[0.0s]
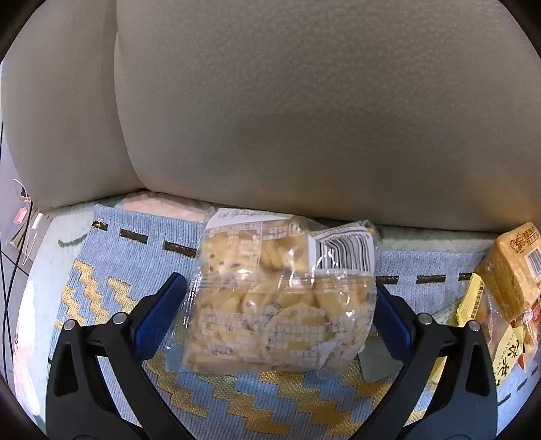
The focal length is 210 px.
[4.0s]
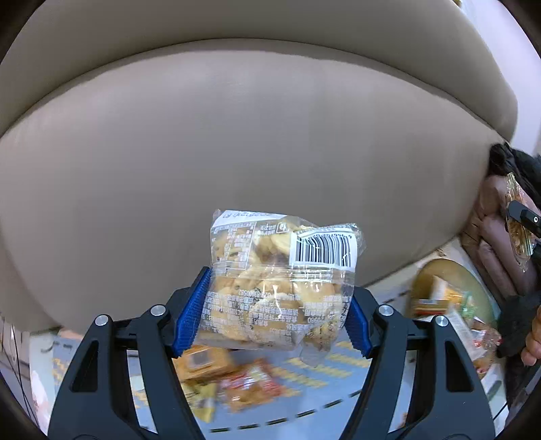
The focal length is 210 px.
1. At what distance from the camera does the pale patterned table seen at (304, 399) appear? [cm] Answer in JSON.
{"result_cm": 20.9}
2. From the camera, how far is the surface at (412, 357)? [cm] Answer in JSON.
{"result_cm": 23.3}
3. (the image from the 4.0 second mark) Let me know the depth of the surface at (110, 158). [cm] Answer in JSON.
{"result_cm": 19.7}
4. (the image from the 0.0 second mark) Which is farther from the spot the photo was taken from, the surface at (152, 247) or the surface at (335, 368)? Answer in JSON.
{"result": "surface at (152, 247)"}
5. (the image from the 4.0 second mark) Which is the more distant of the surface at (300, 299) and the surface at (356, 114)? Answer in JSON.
{"result": "surface at (356, 114)"}
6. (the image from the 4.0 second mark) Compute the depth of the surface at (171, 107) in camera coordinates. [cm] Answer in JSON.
{"result_cm": 19.6}
